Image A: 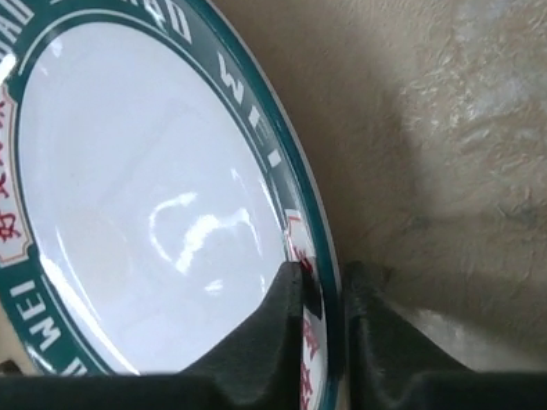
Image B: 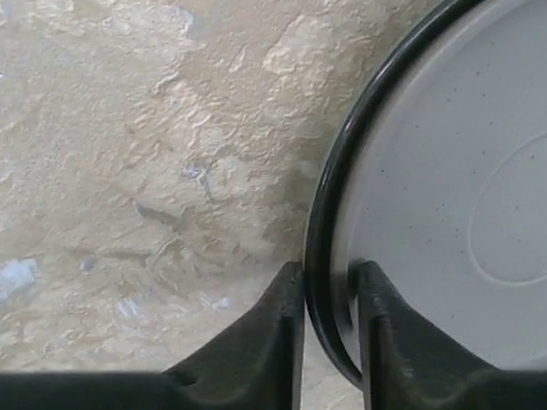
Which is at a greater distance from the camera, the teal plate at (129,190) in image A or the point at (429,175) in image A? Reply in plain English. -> Looks like the teal plate at (129,190) in image A.
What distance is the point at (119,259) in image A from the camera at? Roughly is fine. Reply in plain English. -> 219 mm from the camera.
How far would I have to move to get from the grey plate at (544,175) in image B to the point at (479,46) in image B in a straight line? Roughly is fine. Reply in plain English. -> That's roughly 52 mm.
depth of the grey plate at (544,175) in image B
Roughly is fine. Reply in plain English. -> About 160 mm.
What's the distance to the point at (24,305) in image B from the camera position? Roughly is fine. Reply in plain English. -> Estimated at 141 mm.
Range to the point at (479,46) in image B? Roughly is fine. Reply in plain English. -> Estimated at 134 mm.
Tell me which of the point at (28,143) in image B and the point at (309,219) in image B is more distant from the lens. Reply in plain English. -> The point at (309,219) in image B lies farther out.
